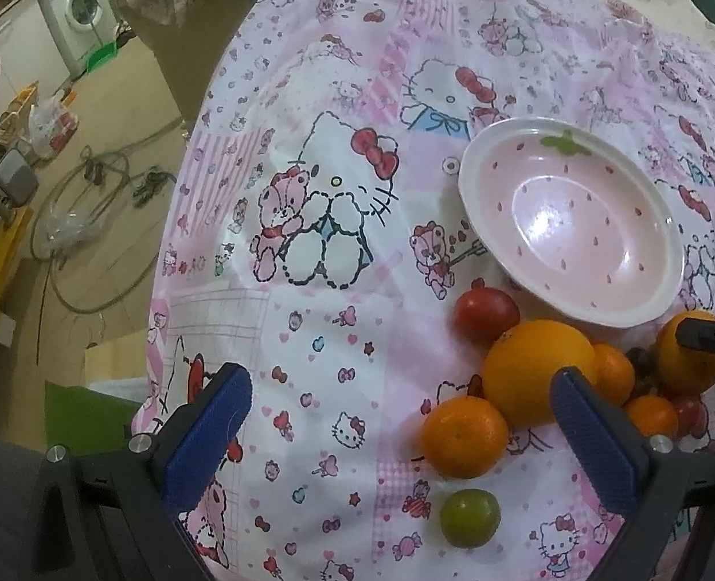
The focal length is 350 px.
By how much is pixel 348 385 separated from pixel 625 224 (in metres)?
0.261

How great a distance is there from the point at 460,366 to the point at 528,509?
9.5 cm

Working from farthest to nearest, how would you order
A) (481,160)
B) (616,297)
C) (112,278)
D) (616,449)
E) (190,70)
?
(112,278) > (190,70) > (481,160) > (616,297) > (616,449)

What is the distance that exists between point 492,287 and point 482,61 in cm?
28.1

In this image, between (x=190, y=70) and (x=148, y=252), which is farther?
(x=148, y=252)

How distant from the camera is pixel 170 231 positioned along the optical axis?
10.78 inches

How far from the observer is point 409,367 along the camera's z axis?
19.1cm

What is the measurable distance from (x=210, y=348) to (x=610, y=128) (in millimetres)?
424

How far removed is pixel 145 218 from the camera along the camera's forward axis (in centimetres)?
88.1

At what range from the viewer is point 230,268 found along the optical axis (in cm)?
22.0

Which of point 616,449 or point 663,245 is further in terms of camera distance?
point 663,245

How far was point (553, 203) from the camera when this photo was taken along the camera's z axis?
0.248m

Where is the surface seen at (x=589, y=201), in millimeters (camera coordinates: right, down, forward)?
(198, -75, 249)

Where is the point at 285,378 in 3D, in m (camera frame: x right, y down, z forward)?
(-0.039, 0.047, 0.183)

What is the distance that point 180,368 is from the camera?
223 mm

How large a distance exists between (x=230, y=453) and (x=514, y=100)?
14.72 inches

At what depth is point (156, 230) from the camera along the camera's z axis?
85.7cm

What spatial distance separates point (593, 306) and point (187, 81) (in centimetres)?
93.1

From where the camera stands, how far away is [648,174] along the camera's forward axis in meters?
0.251

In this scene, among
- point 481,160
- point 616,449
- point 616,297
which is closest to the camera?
point 616,449

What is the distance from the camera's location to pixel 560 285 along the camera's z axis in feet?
0.694

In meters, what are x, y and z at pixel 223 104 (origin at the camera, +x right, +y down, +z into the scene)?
(-0.137, -0.178, 0.296)

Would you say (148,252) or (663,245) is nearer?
(663,245)
